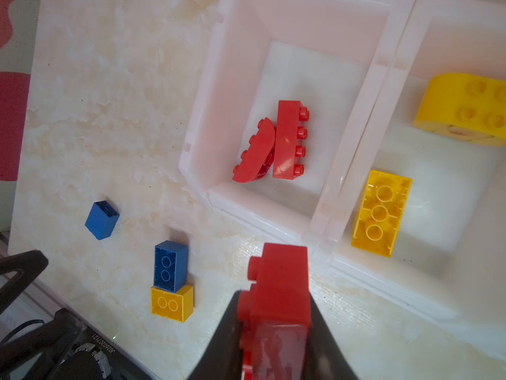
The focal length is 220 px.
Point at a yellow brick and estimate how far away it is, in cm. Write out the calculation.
Pixel: (172, 305)
Edges: (151, 303), (193, 303)
Size in pixels = 193 - 151 = 42 px
Physical size: about 5.2 cm
Depth = focal length * physical size / size in pixels = 220 * 5.2 / 42 = 27.2 cm
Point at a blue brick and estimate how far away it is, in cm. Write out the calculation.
Pixel: (104, 216)
Edges: (89, 214), (114, 226)
Size in pixels = sqrt((114 - 89)^2 + (226 - 214)^2) = 28 px
Physical size: about 3.7 cm
Depth = focal length * physical size / size in pixels = 220 * 3.7 / 28 = 29.1 cm
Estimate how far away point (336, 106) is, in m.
0.204
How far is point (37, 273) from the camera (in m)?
0.165
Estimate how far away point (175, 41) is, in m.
0.253
